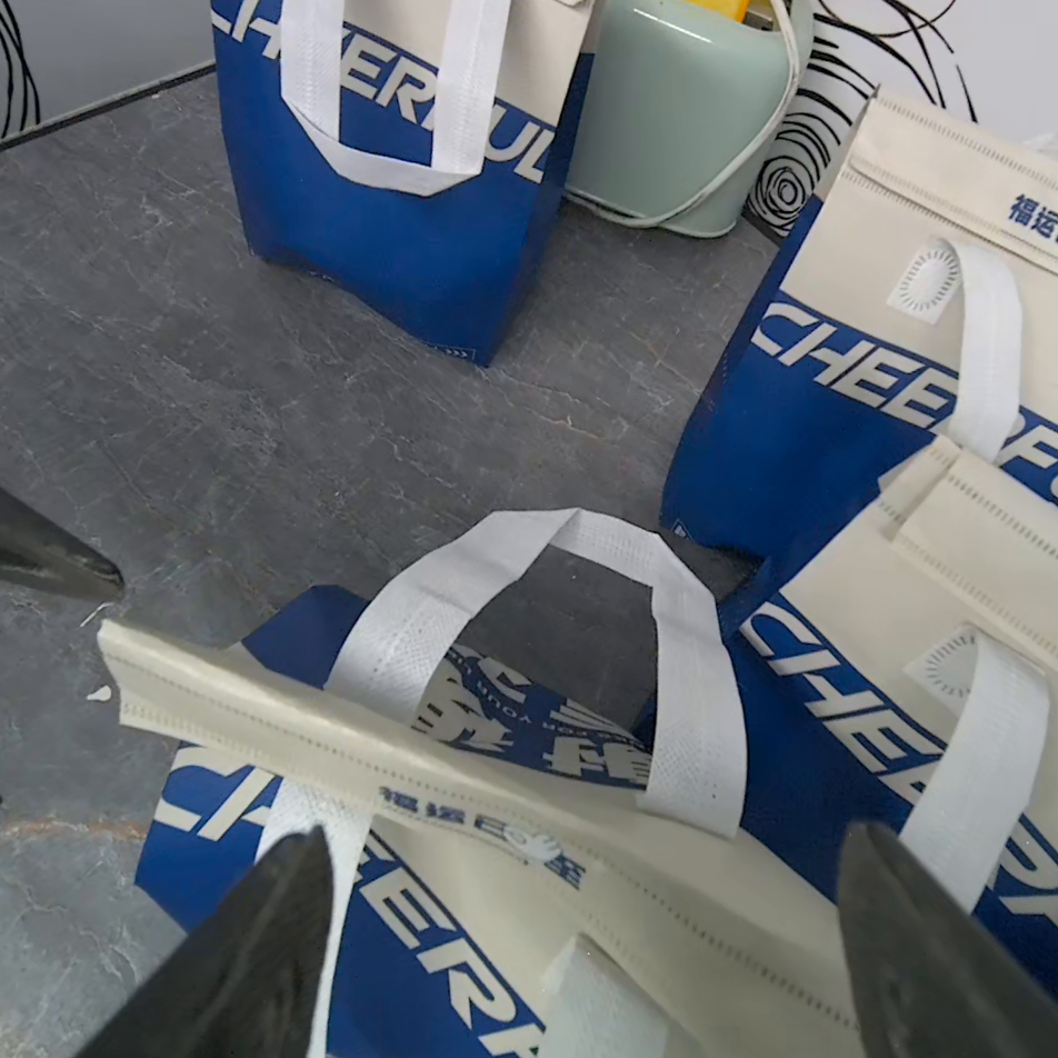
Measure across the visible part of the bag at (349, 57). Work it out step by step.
Actual size ≈ 19.6 cm
Edge pixels: (215, 27), (579, 110)
Size in the image = √((579 - 215)² + (110 - 27)²) = 373 px
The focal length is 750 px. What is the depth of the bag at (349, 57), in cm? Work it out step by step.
Distance = focal length · actual size / size in the image = 750 · 19.6 / 373 = 39.4 cm
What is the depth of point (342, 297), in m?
0.529
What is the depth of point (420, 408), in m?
0.498
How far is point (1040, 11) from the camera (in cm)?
47.9
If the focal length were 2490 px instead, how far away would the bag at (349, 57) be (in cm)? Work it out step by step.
Distance = focal length · actual size / size in the image = 2490 · 19.6 / 373 = 130.8 cm
